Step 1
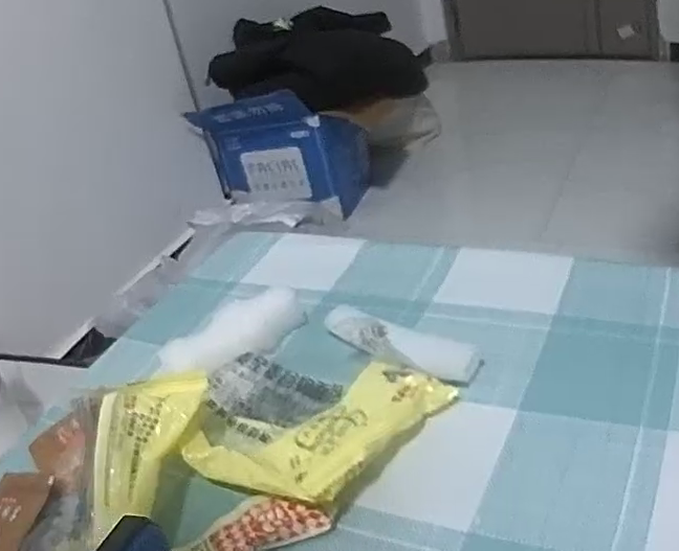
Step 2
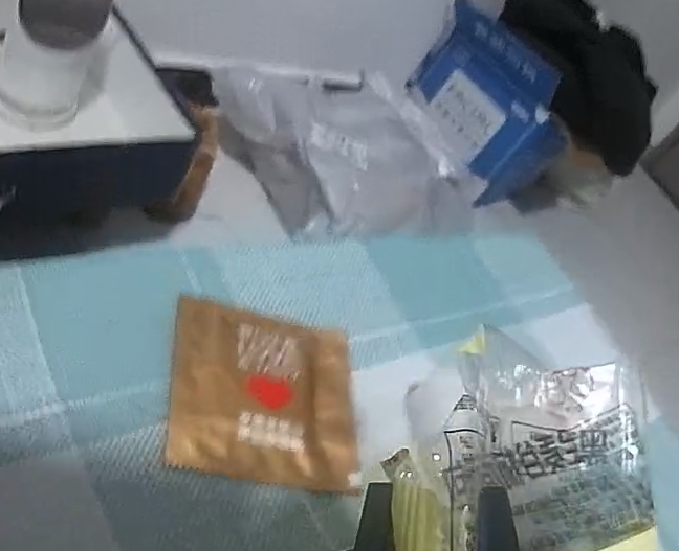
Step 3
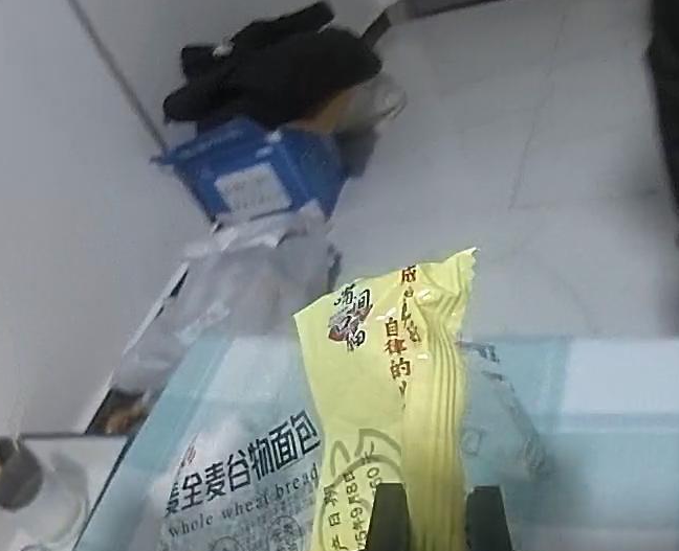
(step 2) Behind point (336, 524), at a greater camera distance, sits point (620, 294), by 1.2 m.
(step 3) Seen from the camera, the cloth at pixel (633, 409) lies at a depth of 0.3 m.
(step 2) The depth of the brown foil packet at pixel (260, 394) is 0.2 m.
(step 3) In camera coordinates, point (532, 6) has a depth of 2.1 m.
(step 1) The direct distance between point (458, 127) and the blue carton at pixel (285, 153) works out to 0.6 m.
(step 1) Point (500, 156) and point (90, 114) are 1.0 m apart.
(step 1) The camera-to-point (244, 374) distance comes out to 0.3 m.
